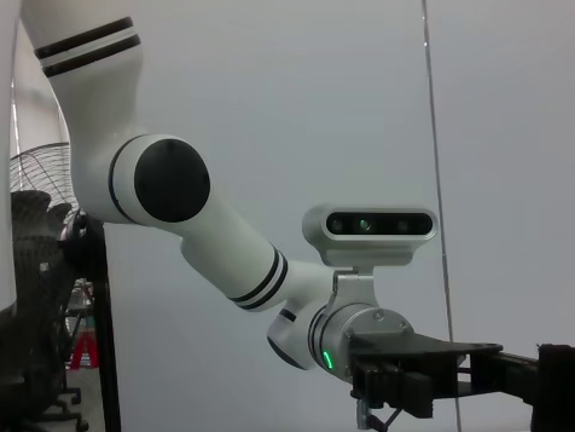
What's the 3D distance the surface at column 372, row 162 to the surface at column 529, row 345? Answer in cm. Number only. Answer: 28.7
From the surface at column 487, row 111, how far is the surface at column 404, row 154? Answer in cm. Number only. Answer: 10.7
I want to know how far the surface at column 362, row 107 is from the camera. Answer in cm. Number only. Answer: 85.4
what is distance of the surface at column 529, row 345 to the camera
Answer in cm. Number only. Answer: 86.5
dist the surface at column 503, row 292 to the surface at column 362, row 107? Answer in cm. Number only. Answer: 27.5
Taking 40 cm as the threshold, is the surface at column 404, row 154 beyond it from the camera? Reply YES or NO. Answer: YES
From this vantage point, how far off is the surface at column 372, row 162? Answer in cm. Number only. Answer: 85.7
